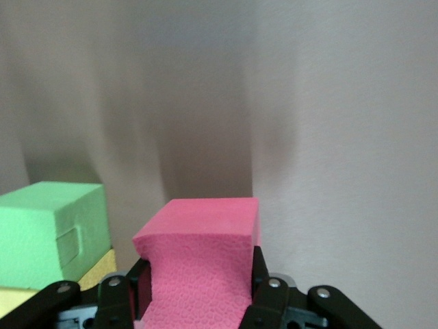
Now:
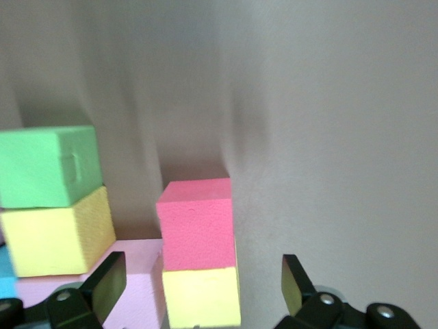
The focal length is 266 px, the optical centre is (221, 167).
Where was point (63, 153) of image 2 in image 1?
[61, 232]
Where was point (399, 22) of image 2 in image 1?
out of view
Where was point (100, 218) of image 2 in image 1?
hidden
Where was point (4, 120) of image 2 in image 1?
[8, 172]
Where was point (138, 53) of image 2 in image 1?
[155, 106]
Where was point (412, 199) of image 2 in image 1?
out of view
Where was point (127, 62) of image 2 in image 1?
[142, 115]
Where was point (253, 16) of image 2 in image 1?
[297, 68]
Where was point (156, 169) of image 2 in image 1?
hidden
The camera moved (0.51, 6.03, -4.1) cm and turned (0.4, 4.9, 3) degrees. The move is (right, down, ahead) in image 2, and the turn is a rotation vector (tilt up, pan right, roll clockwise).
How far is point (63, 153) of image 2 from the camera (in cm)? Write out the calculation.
Match in image 1: (61, 232)
Lens distortion: small
With the camera's turn undone = (61, 232) rotated by (-0.4, -4.9, -3) degrees = (32, 247)
Disparity in y = 247 - 153 = 94 px
Pixels from centre = 247 - 167 = 80 px
Depth = (focal length * move down - pixels from centre * move ahead) / disparity = (266 * 6.03 - 80 * (-4.1)) / 94 = (1603.98 - (-328)) / 94 = 1931.98 / 94 = 20.6 cm
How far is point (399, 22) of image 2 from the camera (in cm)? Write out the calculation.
Match in image 1: out of view, so can't triangulate
Estimated depth ≈ 22.3 cm
